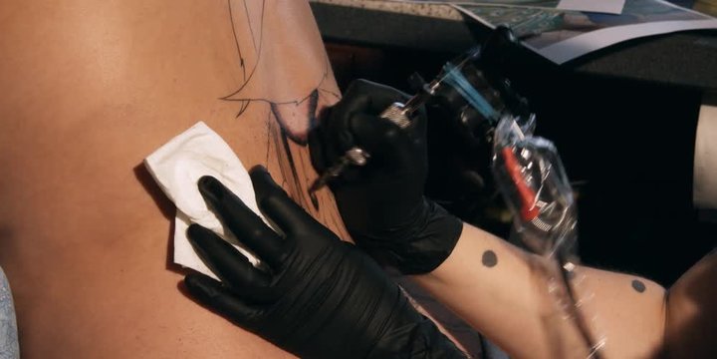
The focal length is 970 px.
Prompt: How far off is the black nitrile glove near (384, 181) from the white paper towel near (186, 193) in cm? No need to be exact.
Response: 19

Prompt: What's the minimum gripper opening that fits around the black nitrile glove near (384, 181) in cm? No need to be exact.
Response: 9

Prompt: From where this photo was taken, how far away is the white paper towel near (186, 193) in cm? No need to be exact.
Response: 71

